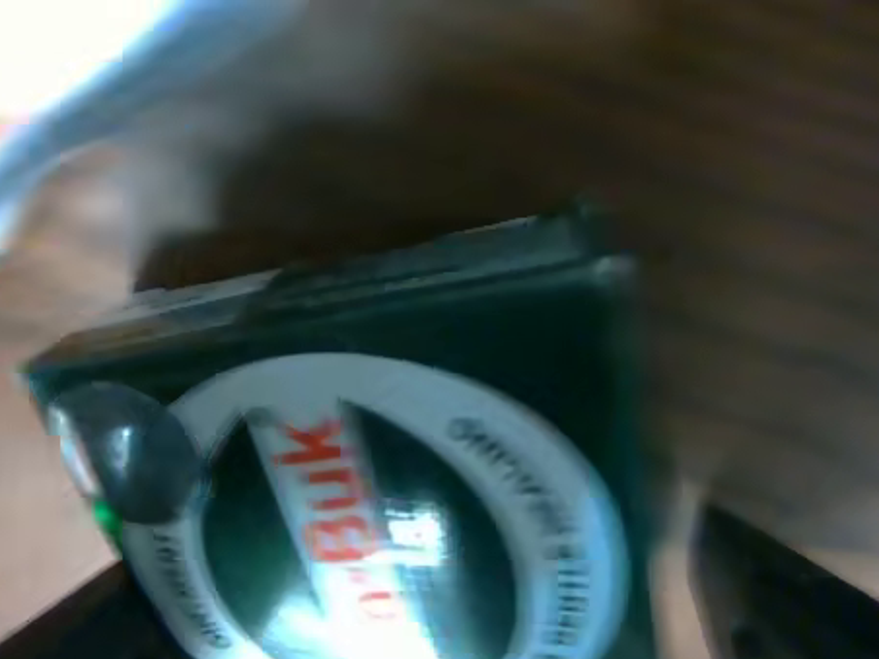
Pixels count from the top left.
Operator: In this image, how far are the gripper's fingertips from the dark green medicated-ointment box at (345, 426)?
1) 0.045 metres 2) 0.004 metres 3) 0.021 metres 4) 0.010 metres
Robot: 1) 0.045 metres
